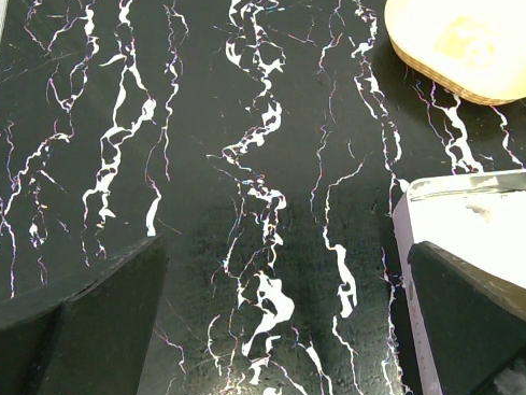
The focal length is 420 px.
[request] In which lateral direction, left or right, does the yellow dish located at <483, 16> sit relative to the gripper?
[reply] The yellow dish located at <483, 16>? right.
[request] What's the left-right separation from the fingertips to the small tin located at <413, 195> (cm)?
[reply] Roughly 8.2 centimeters right for the small tin located at <413, 195>.
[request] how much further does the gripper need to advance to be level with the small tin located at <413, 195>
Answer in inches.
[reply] 4.2 inches.
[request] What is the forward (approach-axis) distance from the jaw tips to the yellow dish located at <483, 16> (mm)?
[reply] About 283 millimeters.
